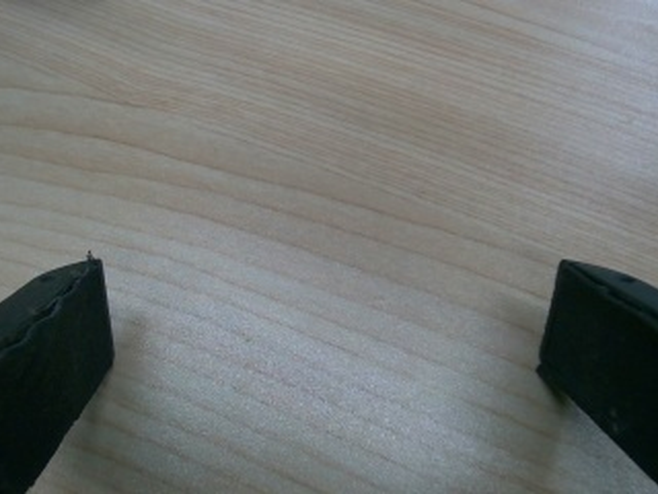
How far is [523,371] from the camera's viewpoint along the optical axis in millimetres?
99

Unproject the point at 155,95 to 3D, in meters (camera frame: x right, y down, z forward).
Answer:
(-0.051, -0.044, 0.126)

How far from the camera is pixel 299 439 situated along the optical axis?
8.9cm

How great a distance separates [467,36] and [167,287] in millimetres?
120

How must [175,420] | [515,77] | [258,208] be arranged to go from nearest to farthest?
[175,420], [258,208], [515,77]

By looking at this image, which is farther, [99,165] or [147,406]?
[99,165]

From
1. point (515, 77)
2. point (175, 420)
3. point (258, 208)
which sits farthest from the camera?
point (515, 77)

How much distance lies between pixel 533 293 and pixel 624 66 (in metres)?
0.09

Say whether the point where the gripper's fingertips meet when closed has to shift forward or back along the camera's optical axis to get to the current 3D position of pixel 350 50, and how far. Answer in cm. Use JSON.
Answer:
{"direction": "forward", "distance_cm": 2.7}

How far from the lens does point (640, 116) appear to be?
135mm

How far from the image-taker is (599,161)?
126 millimetres

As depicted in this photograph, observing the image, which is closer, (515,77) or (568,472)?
(568,472)

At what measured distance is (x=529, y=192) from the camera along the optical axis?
0.394 feet

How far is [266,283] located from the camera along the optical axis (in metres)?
0.10

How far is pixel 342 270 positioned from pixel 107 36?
108mm

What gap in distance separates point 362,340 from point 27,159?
10.0cm

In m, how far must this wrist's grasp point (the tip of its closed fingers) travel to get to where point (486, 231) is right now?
0.04

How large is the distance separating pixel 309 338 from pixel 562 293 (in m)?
0.05

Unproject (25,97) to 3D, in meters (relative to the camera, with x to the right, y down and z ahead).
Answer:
(-0.089, -0.044, 0.122)

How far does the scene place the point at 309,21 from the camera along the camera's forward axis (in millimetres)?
145

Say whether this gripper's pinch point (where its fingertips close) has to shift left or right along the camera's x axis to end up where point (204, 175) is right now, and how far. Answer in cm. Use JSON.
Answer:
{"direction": "left", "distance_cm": 3.1}

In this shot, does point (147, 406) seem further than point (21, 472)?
Yes

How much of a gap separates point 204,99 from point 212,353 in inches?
2.90

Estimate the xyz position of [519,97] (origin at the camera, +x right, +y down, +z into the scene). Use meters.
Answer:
(0.055, -0.043, 0.135)

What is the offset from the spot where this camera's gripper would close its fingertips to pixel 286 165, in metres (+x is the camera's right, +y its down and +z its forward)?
(-0.009, -0.028, 0.006)

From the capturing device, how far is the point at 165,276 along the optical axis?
102 mm

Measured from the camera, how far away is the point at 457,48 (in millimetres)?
143
